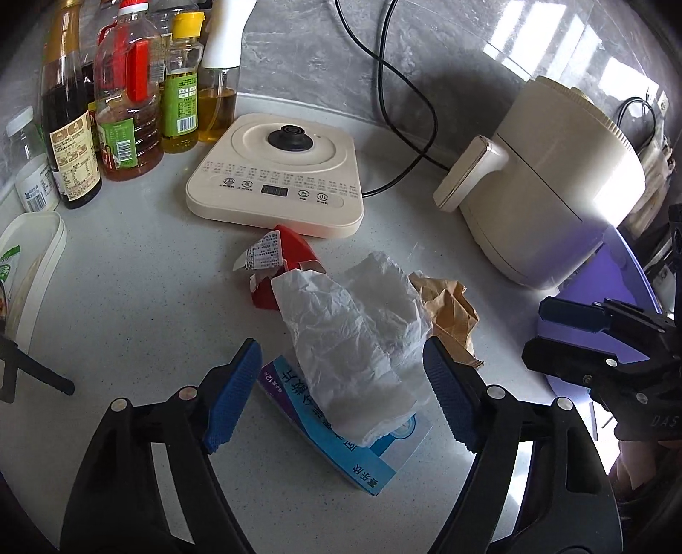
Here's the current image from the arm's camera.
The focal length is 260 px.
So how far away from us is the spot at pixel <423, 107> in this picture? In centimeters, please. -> Estimated at 33.6cm.
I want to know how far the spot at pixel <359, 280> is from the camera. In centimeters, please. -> Close to 15.7cm.
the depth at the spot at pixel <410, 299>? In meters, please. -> The spot at pixel <410, 299> sits about 0.146m away.
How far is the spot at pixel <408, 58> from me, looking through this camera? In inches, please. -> Roughly 10.7in from the viewpoint.
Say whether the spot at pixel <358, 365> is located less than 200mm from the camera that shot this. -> yes
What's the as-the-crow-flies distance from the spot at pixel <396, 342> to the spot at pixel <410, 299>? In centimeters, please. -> About 2.7cm, straight-line.
